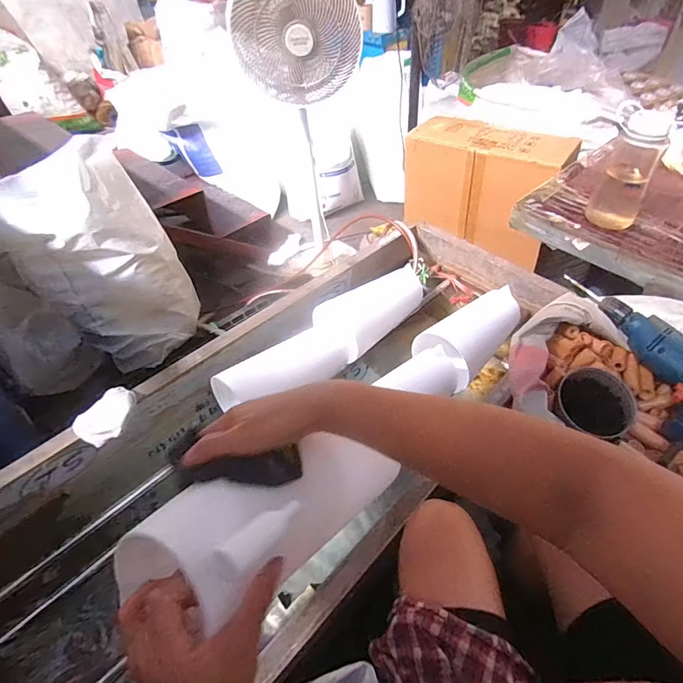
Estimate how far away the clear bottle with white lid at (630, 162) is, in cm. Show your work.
Endpoints: (654, 109), (605, 229)
Real size ≈ 25.1 cm
Size in pixels = √((654 - 605)² + (229 - 109)²) = 130 px
Focal length ≈ 410 px
Distance from the camera = focal length × real size / size in pixels = 410 × 25.1 / 130 = 79.2 cm
